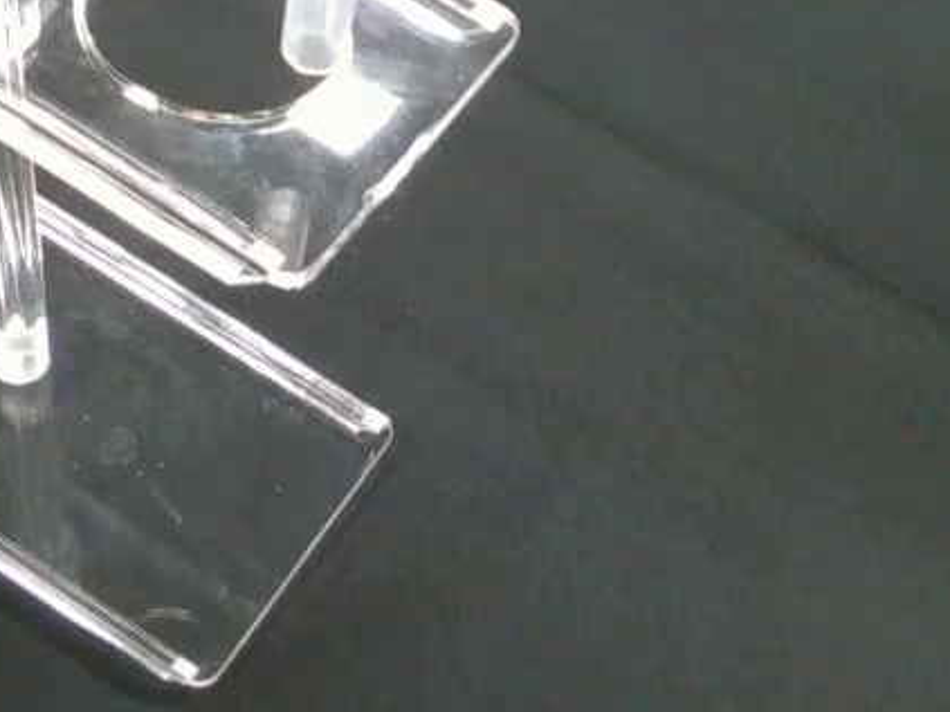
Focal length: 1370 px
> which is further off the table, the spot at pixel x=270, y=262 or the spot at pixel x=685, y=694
the spot at pixel x=270, y=262
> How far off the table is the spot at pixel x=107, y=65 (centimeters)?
~18.7 centimeters
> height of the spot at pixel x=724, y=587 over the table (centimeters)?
~0.0 centimeters
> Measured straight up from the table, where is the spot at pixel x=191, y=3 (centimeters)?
~18.6 centimeters
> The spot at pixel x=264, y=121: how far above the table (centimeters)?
~18.7 centimeters
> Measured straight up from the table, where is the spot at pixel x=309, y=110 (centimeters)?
~18.7 centimeters
